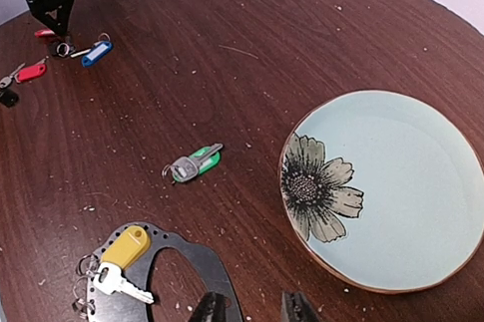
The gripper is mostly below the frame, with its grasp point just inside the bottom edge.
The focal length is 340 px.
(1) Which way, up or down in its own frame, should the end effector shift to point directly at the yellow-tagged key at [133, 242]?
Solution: down
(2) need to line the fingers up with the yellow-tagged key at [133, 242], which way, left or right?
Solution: left
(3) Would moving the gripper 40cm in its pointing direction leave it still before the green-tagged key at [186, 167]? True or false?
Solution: false
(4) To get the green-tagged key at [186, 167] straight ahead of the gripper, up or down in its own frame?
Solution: down
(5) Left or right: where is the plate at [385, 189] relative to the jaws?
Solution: right
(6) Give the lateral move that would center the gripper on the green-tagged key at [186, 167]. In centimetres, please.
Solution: left by 5.7cm
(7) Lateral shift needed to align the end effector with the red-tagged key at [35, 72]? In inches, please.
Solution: left by 11.5in
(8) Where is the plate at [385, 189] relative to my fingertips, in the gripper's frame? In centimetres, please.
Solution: right by 12.0cm, down by 7.5cm, forward by 17.0cm
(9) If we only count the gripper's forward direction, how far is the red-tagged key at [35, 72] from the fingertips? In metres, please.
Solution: 0.336m
